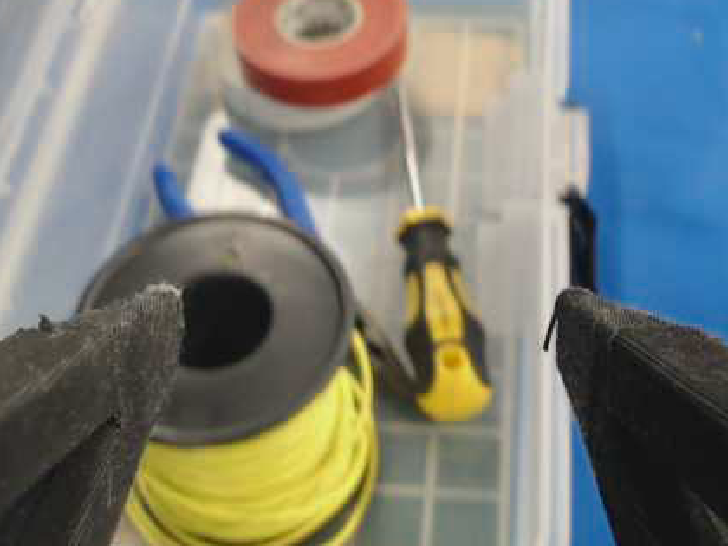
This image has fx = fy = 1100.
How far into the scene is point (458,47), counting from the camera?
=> 0.498m
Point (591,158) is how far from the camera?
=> 0.458m
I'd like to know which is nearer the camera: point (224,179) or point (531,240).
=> point (531,240)
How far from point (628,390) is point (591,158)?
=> 0.336m
